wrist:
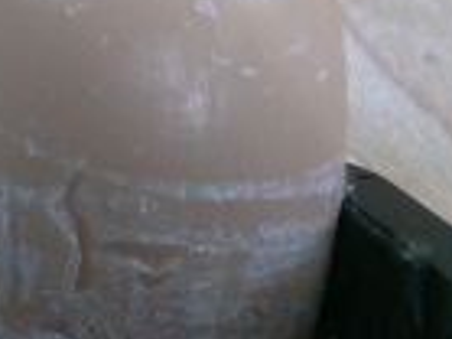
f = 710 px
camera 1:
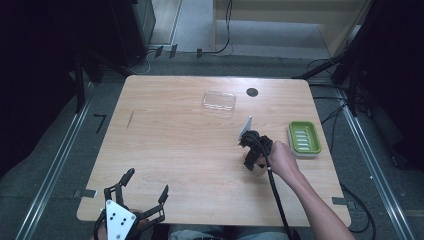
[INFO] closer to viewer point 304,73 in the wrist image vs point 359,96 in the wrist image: Point 304,73 in the wrist image
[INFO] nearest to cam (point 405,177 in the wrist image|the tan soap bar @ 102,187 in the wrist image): The tan soap bar @ 102,187 in the wrist image
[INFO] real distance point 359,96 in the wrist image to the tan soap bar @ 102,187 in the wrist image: 6 centimeters
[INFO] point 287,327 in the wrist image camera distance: 8 centimeters
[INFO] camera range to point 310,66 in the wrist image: 8 centimeters
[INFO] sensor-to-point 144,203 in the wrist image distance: 7 centimeters
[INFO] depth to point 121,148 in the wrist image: 7 centimeters
